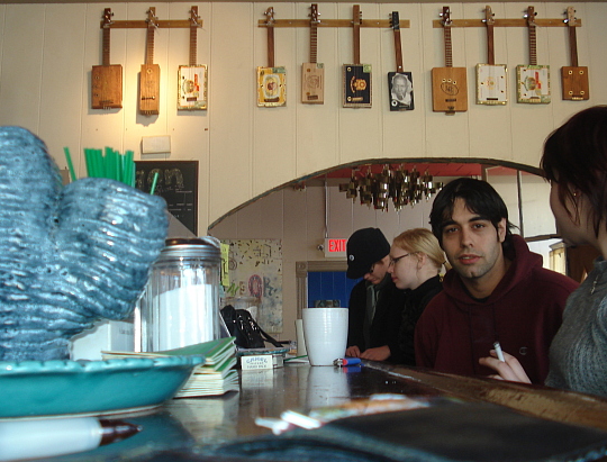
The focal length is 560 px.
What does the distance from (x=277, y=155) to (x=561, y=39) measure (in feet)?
5.10

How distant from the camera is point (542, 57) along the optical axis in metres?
2.84

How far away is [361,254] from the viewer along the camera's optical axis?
123 inches

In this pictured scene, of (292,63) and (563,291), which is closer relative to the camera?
(563,291)

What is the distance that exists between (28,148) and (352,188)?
15.2 ft

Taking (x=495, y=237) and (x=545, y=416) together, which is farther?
(x=495, y=237)

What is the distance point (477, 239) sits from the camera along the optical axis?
1782mm

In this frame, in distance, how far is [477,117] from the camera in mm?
2798

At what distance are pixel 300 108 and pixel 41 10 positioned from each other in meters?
1.42

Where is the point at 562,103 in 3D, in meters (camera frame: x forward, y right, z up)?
(2.82, 1.29, 0.64)

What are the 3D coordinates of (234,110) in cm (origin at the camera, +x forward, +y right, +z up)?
(277, -35, 60)

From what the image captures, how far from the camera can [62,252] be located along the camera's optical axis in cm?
43

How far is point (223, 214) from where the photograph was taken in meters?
2.75

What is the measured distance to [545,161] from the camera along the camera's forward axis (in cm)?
107

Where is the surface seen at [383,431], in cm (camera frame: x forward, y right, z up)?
(31, 4, -11)

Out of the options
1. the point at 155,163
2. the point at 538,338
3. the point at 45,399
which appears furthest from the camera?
the point at 155,163

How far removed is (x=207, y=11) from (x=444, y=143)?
1372 mm

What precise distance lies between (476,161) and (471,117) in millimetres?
219

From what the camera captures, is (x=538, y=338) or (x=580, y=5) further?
(x=580, y=5)

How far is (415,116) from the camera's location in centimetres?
279

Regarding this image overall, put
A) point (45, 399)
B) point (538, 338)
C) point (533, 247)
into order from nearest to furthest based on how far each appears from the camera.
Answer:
point (45, 399) < point (538, 338) < point (533, 247)

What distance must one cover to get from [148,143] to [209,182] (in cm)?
36

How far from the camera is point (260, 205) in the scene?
6.55 m
